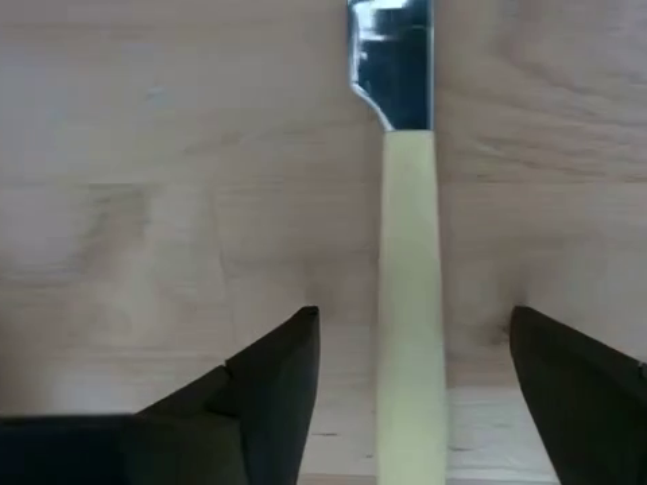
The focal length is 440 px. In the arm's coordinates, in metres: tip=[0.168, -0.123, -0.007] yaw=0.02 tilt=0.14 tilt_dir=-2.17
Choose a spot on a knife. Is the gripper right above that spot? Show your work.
Knife: at (388, 22)
Going straight down, the gripper lands at: (413, 323)
Error right in the image: about -0.008 m
Error up in the image: about 0.067 m
Image right, in the arm's axes = (cos(yaw), sin(yaw)) = (cos(0.02), sin(0.02)) = (1.000, 0.020)
Image up, in the arm's axes = (-sin(yaw), cos(yaw)) = (-0.020, 1.000)
Move = error right * image right + error up * image up = -0.008 * (1.000, 0.020) + 0.067 * (-0.020, 1.000) = (-0.009, 0.067) m
Goal = tip + move = (0.168, -0.123) + (-0.009, 0.067) = (0.159, -0.056) m
Distance to move = sqrt((-0.009)^2 + 0.067^2) = 0.068 m
Lined up (within 0.02 m)? 0.068 >= 0.02, so no
